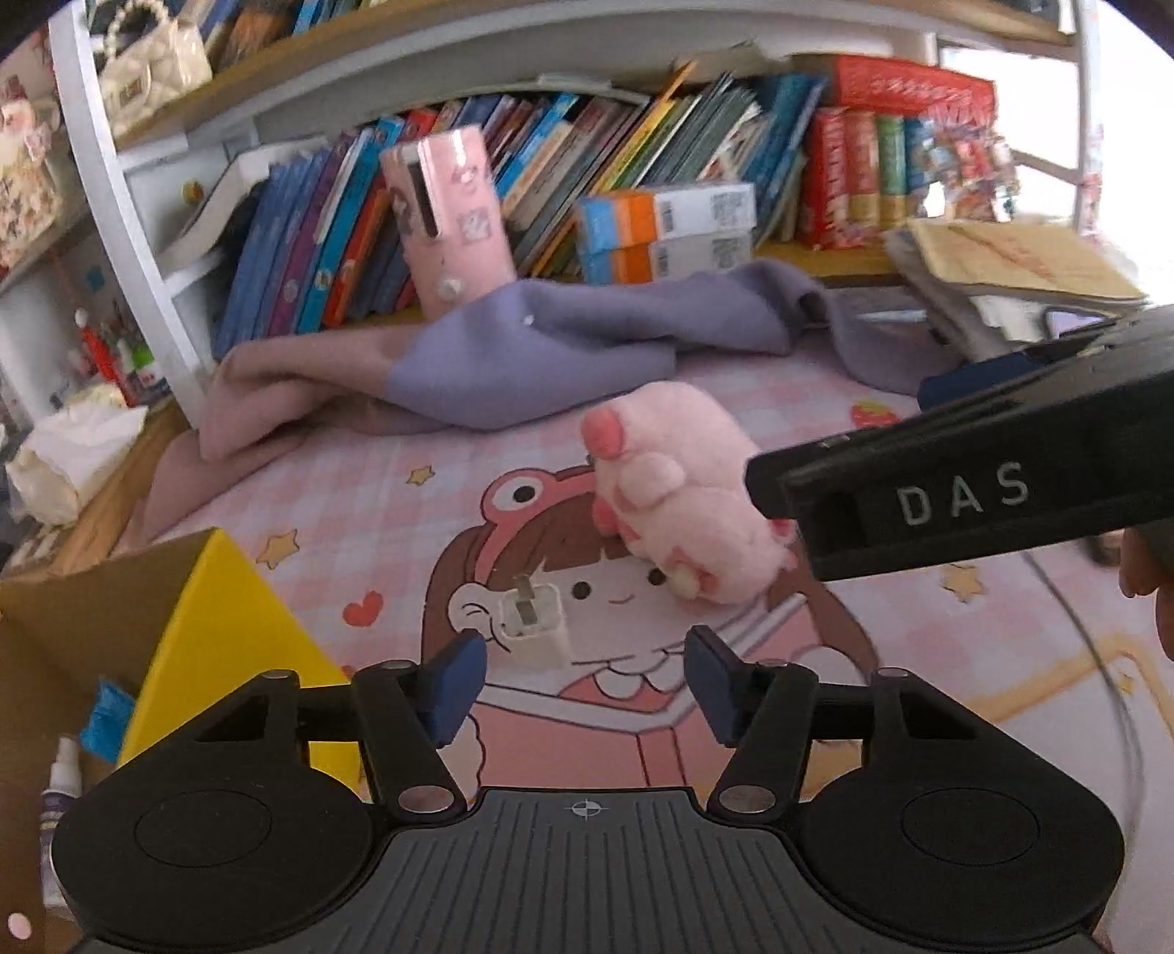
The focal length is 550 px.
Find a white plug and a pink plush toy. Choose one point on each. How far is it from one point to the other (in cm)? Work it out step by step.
White plug: pixel (536, 637), depth: about 21.4 cm
Pink plush toy: pixel (670, 452), depth: about 22.1 cm
Gap across the image: about 9.2 cm
Depth gap = 22.1 - 21.4 = 0.7 cm
Straight-line distance = sqrt(gap across the image^2 + depth gap^2) = sqrt(9.2^2 + 0.7^2) = 9.2 cm
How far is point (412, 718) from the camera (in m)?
0.079
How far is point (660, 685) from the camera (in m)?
0.217
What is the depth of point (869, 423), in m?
0.319
